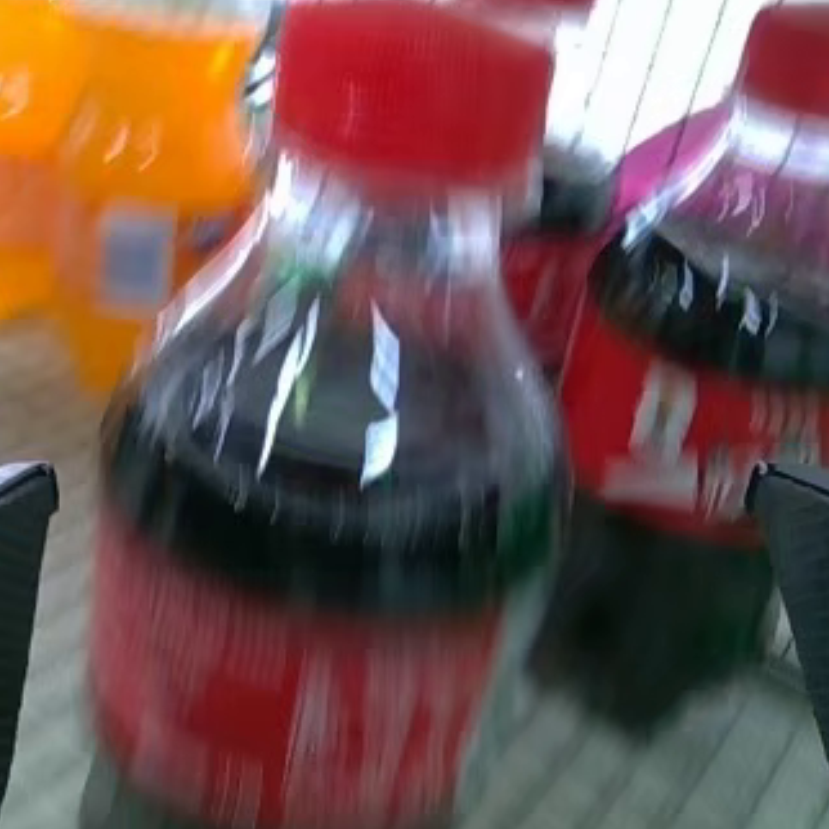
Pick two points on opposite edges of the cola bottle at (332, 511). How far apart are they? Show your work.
True size ≈ 6.0 cm
Endpoints: (102, 456), (545, 562)
Apparent size = √((545 − 102)² + (562 − 456)²) = 456 px
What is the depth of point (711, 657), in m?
0.231
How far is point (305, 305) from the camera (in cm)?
12.7
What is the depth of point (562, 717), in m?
0.239
